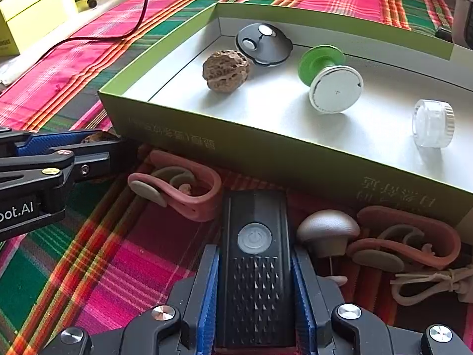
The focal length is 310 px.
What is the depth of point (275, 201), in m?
0.124
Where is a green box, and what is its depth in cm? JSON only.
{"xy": [357, 159], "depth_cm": 11.4}
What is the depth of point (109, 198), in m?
0.157
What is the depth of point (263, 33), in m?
0.208
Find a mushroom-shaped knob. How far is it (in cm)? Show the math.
Position in the image: (327, 230)
Opposite edges: (309, 215), (346, 248)
Span in the image = sqrt((346 - 309)**2 + (248 - 215)**2) = 50 px
Real span ~ 1.9 cm
Distance from the camera = focal length * real span / span in the image = 310 * 1.9 / 50 = 11.8 cm
